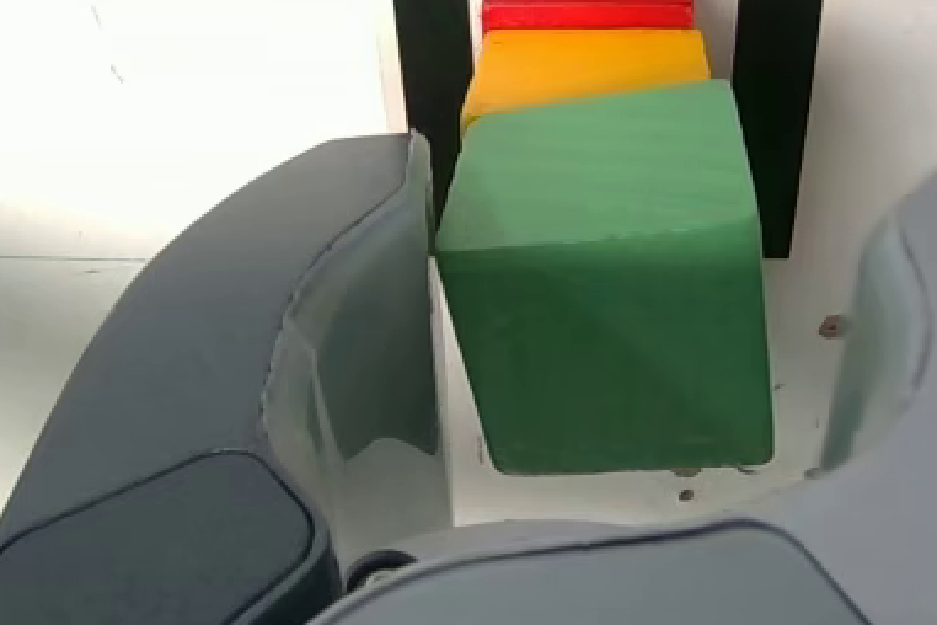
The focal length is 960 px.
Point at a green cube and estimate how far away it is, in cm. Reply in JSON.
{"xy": [598, 242], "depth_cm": 11.6}
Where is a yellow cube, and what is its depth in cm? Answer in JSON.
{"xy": [527, 70], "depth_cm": 16.9}
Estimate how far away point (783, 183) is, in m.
0.238
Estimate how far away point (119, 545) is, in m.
0.069
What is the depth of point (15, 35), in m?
0.252
